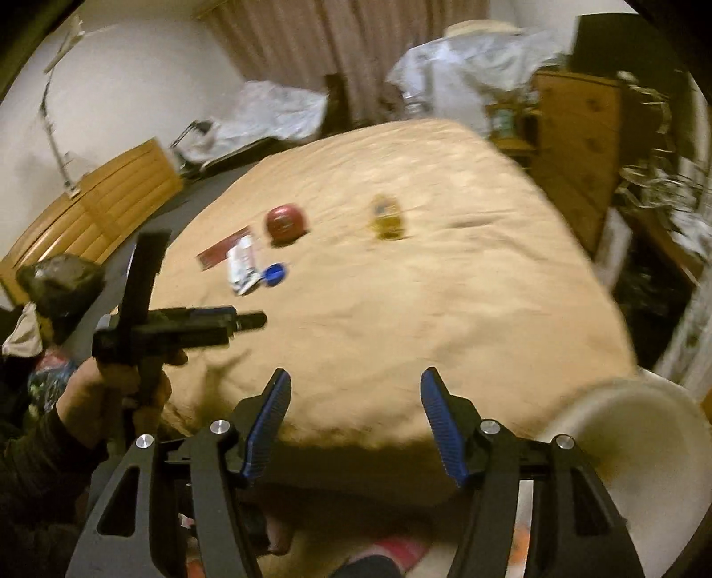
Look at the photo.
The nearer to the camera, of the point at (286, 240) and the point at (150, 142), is the point at (286, 240).
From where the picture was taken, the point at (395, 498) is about 7.5 inches away.
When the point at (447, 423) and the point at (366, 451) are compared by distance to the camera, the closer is the point at (447, 423).
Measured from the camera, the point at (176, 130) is 60.2 inches away.
